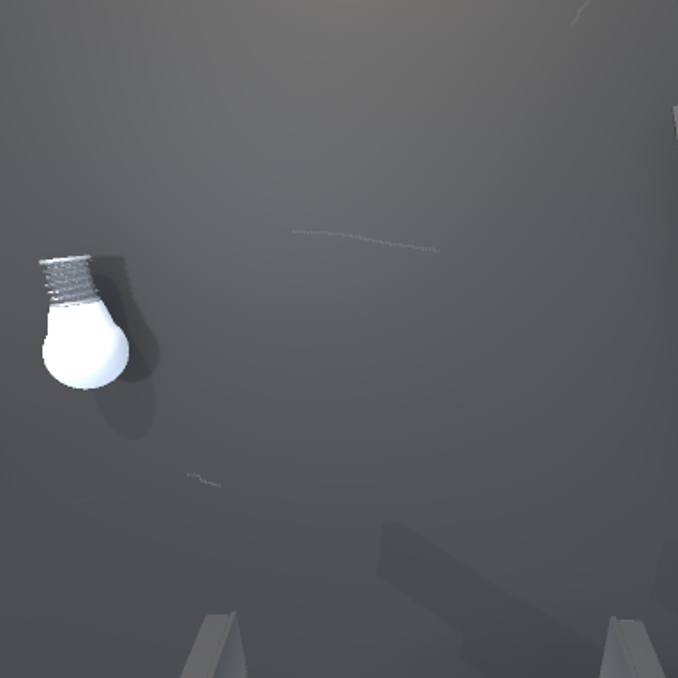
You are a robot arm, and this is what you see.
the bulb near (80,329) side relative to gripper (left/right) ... Left.
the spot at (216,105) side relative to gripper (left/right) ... Left.
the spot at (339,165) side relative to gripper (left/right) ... Left.
